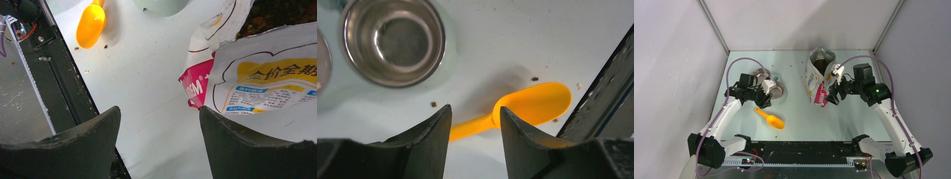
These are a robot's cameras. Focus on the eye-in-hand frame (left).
How far is the black rail seen at <63, 78> from the end effector fingertips? around 39.2 centimetres
